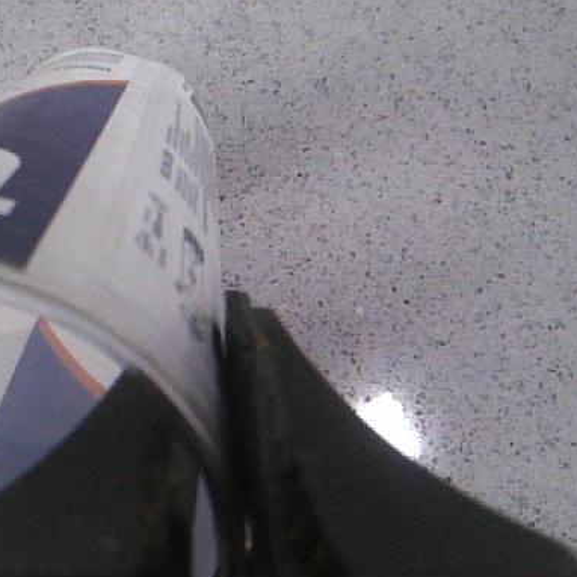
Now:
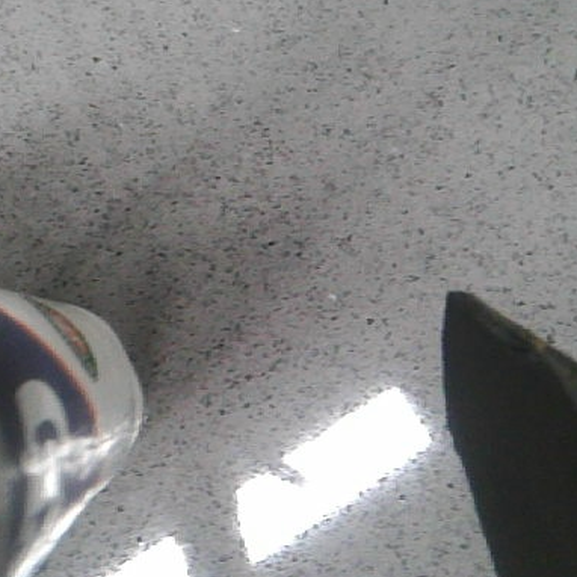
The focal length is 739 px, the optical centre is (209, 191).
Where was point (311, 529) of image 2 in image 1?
hidden
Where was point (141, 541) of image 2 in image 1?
hidden
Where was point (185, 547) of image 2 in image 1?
hidden
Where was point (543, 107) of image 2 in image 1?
out of view
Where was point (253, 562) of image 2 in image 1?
hidden
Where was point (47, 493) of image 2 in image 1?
moved
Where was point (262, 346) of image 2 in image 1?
[237, 171]
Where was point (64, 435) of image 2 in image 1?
moved
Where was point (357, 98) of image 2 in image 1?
out of view
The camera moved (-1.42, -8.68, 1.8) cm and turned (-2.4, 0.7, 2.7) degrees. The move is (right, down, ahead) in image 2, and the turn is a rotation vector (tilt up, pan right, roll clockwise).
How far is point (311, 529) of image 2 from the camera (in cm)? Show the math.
Match in image 1: hidden, so can't triangulate
Depth ≈ 29.1 cm
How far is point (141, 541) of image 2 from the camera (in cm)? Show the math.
Match in image 1: hidden, so can't triangulate
Depth ≈ 29.0 cm
